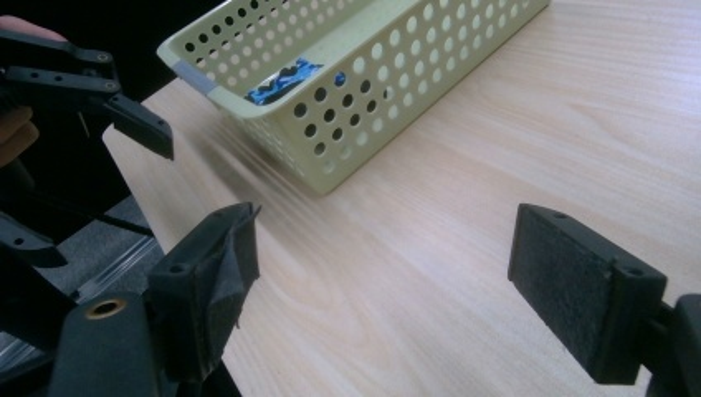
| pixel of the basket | (356, 91) |
